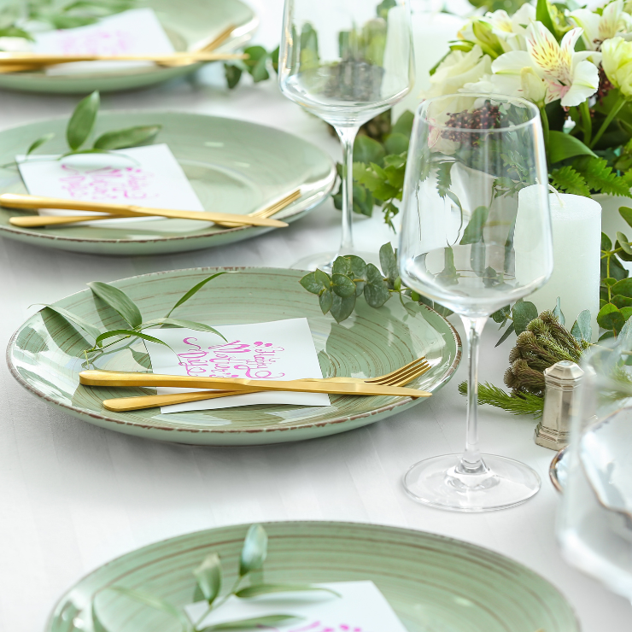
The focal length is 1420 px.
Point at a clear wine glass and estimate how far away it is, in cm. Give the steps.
Pixel: (474, 257)
Endpoints: (471, 510), (477, 96)
Size in the image = √((477 − 471)² + (510 − 96)²) = 414 px
Actual size ≈ 21.4 cm
Depth = focal length × actual size / size in the image = 1420 × 21.4 / 414 = 73.4 cm
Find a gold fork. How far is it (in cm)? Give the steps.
Pixel: (187, 397)
Endpoints: (105, 407), (430, 366)
Size in the image = √((430 − 105)² + (407 − 366)²) = 328 px
Actual size ≈ 19.4 cm
Depth = focal length × actual size / size in the image = 1420 × 19.4 / 328 = 84.0 cm
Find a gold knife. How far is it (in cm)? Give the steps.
Pixel: (246, 383)
Endpoints: (79, 376), (430, 394)
Size in the image = √((430 − 79)² + (394 − 376)²) = 351 px
Actual size ≈ 20.8 cm
Depth = focal length × actual size / size in the image = 1420 × 20.8 / 351 = 84.1 cm
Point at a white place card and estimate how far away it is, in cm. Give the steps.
Pixel: (239, 359)
Endpoints: (150, 358), (318, 361)
Size in the image = √((318 − 150)² + (361 − 358)²) = 168 px
Actual size ≈ 10.6 cm
Depth = focal length × actual size / size in the image = 1420 × 10.6 / 168 = 89.6 cm
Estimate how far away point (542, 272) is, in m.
0.729
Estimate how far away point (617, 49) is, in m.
0.958
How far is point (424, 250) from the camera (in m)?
0.743
